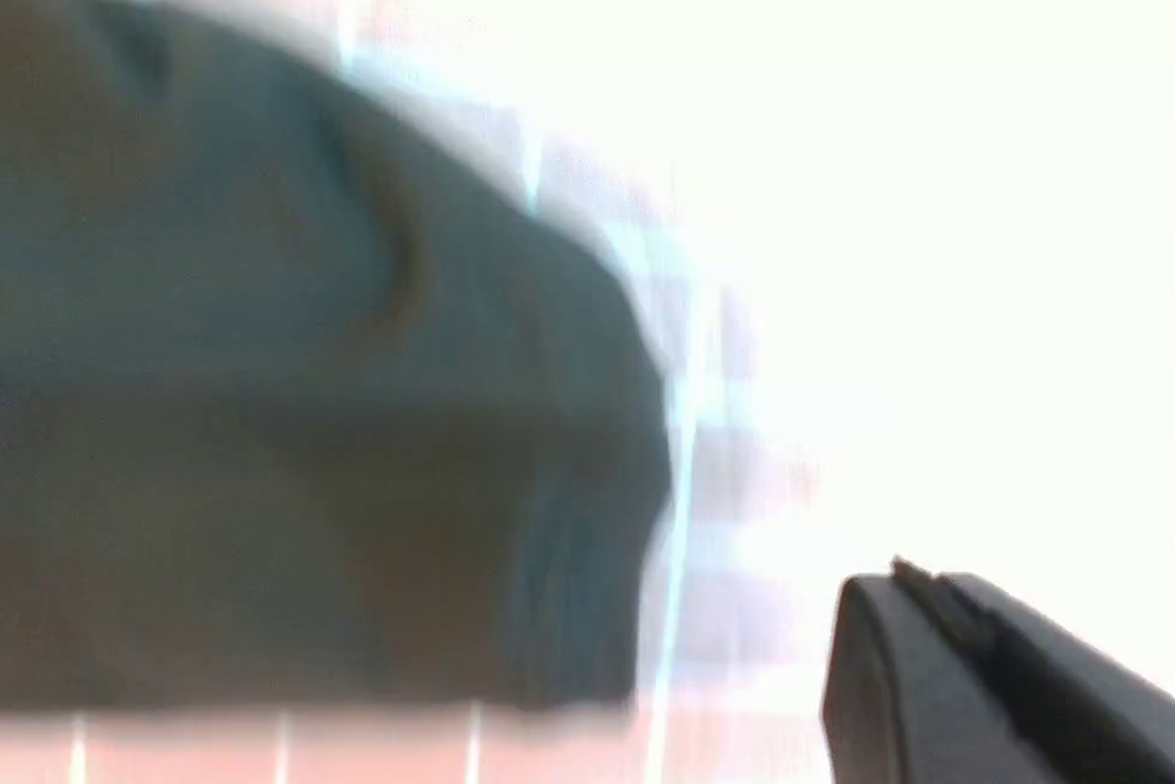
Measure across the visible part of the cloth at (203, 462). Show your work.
Actual size ≈ 16.1 cm
Edges: (203, 20), (203, 703)
Size in pixels = 703 - 20 = 683 px
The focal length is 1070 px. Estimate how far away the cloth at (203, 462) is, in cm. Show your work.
Depth = focal length × actual size / size in pixels = 1070 × 16.1 / 683 = 25.2 cm
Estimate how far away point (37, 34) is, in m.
0.243
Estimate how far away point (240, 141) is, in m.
0.251
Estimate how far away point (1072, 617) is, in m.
0.297
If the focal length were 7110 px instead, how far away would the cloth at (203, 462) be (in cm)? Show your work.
Depth = focal length × actual size / size in pixels = 7110 × 16.1 / 683 = 167.6 cm
